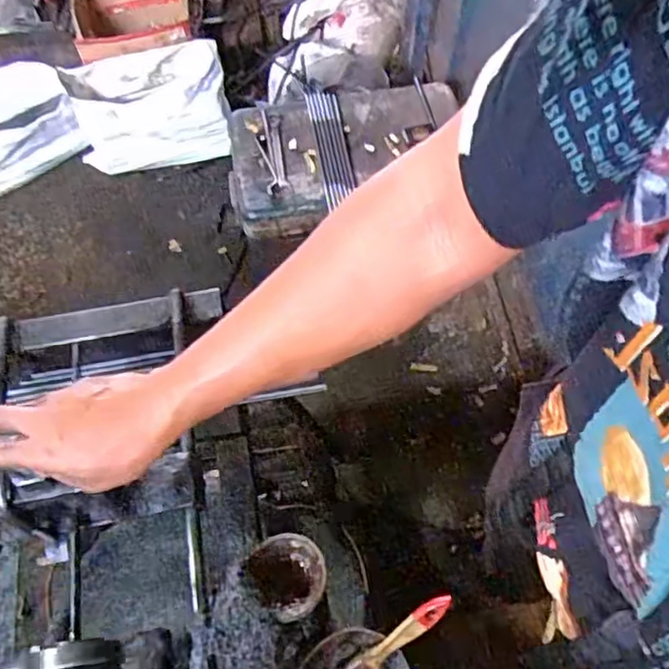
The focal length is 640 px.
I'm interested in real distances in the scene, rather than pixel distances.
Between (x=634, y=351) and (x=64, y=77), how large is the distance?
5.635 ft

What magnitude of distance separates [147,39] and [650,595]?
1.68 meters

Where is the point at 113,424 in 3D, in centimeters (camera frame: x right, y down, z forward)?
(-15.3, 6.2, 43.5)

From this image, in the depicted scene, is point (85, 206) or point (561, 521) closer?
point (561, 521)

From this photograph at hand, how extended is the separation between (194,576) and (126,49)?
1445 mm

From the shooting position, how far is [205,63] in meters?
1.63

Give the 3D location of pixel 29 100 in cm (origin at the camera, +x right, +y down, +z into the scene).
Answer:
(-85.7, -65.8, 175.4)

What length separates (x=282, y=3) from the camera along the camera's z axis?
6.410ft

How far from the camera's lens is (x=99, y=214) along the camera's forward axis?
184.2 centimetres

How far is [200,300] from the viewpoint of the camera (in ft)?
2.49

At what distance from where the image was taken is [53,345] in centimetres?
73.6

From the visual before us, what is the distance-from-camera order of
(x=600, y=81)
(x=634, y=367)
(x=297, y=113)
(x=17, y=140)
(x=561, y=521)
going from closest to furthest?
1. (x=600, y=81)
2. (x=634, y=367)
3. (x=561, y=521)
4. (x=297, y=113)
5. (x=17, y=140)

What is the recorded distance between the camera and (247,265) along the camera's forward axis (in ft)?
5.85

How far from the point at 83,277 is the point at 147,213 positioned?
27.8 cm

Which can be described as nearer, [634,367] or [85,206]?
[634,367]

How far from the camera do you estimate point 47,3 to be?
2.23 meters

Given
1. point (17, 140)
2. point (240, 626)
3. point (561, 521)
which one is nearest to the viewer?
point (561, 521)

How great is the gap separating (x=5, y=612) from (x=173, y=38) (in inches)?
56.82

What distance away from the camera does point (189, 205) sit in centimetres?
184.9

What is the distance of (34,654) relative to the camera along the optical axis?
1.707 ft

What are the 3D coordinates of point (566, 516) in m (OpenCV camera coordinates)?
(0.173, 0.136, 0.484)

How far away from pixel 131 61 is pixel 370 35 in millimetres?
675

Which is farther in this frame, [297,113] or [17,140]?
[17,140]
